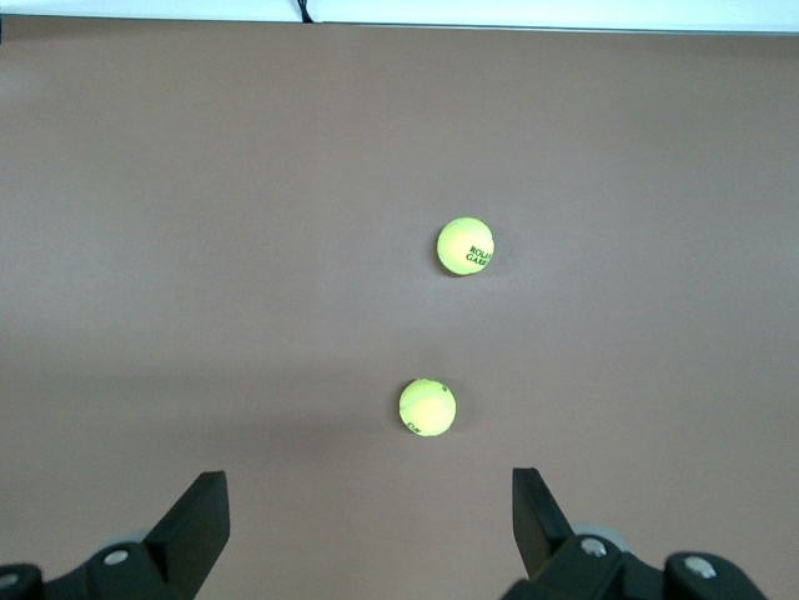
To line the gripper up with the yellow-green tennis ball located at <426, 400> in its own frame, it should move 4.2 centimetres to the right and 10.0 centimetres down.
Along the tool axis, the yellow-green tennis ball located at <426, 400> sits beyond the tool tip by 38.9 centimetres.
